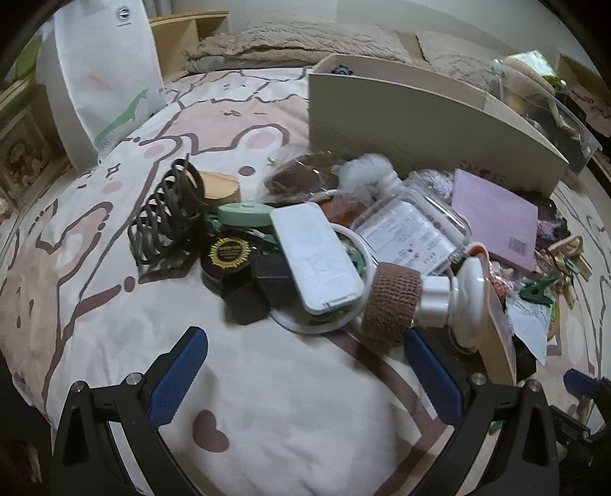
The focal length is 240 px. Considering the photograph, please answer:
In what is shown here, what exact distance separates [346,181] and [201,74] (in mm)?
807

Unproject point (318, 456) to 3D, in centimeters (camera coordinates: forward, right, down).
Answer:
(10.0, 0.9, 11.1)

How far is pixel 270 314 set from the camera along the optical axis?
0.156 meters

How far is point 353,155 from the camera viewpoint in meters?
0.203

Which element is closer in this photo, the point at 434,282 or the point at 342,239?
the point at 434,282

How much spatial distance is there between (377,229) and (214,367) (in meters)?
0.150

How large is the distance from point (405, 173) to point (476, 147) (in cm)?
8.1

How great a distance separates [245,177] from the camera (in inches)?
9.65

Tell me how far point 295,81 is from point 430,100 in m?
0.500

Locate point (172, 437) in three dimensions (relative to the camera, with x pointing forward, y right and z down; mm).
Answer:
(98, -81, 109)

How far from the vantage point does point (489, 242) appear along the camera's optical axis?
0.478 ft

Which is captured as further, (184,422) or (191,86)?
(191,86)

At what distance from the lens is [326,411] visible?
0.382ft

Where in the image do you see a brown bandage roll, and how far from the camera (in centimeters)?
(391,301), 10.8 centimeters

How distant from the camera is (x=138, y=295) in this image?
156mm

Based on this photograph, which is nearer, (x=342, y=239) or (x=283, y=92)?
(x=342, y=239)

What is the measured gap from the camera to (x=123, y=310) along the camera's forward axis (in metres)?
0.146

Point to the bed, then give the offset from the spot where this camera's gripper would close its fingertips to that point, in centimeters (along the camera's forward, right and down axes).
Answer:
(267,401), offset (-1.0, -2.1, 4.8)

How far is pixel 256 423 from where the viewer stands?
11.1cm
